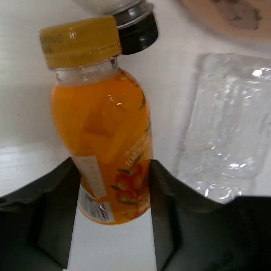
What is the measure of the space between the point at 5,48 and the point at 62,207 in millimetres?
96

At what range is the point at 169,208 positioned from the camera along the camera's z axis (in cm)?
7.8

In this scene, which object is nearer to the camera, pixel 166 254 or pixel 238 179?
pixel 166 254

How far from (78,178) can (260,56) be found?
0.646ft

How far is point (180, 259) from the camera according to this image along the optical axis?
7.0 centimetres

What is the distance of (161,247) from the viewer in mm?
93

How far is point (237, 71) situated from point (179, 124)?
7.2 centimetres

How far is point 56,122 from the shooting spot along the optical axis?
106 mm

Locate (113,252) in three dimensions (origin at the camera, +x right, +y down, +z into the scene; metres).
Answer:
(-0.024, 0.124, 0.232)

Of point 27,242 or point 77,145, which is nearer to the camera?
point 27,242

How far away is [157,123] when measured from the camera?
19.1 centimetres

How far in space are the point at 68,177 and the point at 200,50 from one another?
0.143m

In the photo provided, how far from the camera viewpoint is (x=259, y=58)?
21.3 cm

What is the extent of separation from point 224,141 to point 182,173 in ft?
0.186

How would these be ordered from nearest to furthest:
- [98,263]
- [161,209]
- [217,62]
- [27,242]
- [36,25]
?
[27,242] < [161,209] < [36,25] < [217,62] < [98,263]

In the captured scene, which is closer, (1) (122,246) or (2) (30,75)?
(2) (30,75)

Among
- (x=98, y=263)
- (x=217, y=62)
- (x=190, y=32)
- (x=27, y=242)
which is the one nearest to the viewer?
(x=27, y=242)

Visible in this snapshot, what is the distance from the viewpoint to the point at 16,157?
0.151 meters

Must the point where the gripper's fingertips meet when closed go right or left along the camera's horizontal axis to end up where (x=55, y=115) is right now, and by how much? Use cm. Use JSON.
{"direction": "left", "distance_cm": 2.4}

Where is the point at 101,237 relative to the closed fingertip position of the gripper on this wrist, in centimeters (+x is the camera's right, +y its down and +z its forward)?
(-1.9, 8.2, 6.7)

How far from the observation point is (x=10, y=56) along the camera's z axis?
0.415ft

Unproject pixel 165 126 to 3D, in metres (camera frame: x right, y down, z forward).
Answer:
(0.026, -0.008, 0.196)

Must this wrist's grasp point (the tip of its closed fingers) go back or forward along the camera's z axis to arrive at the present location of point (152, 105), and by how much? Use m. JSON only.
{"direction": "forward", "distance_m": 0.033}

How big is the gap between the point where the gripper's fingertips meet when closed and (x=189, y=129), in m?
0.091

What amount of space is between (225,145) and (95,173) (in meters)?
0.173

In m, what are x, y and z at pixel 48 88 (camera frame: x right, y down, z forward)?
(-0.057, -0.031, 0.143)

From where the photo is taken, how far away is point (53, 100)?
0.104 metres
